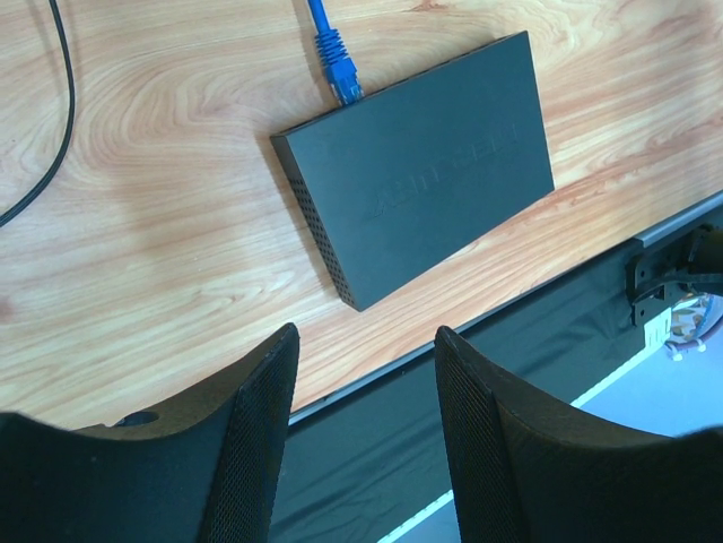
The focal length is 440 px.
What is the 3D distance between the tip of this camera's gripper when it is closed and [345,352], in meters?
0.126

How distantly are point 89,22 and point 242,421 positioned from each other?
0.590 ft

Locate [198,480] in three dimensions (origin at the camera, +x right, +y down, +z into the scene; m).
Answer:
(-0.024, 0.029, 0.063)

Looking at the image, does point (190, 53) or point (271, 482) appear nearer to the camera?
point (271, 482)

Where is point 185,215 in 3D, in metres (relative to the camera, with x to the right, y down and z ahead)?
(-0.087, -0.028, 0.208)

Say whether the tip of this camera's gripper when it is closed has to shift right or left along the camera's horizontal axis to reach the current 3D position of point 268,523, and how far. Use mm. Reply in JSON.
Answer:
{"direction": "left", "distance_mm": 23}

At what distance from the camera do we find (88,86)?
17.9 cm

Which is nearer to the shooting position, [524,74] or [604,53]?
[524,74]

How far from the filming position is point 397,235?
0.238 metres

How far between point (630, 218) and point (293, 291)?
30.9cm

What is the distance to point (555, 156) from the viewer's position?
0.318 metres

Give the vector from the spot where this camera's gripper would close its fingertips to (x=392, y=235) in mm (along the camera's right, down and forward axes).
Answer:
(14, -41, 87)

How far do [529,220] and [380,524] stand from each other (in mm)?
243

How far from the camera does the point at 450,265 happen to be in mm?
294

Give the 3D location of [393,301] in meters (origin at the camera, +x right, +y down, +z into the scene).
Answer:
(0.015, 0.017, 0.279)

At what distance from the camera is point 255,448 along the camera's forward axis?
0.093 m

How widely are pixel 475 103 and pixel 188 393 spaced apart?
0.217 meters

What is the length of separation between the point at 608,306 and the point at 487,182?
0.209 m

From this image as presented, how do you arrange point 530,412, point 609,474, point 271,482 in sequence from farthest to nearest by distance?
point 271,482, point 530,412, point 609,474

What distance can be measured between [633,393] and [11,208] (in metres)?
0.514

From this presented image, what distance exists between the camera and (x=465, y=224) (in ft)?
0.849

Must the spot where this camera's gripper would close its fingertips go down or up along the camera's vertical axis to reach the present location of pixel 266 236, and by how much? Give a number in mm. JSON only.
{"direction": "up", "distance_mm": 40}

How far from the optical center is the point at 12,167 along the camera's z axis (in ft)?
0.568

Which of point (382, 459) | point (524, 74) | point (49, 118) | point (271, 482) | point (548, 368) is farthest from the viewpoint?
point (548, 368)

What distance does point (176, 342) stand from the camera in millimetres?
220

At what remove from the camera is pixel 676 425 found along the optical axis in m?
0.511
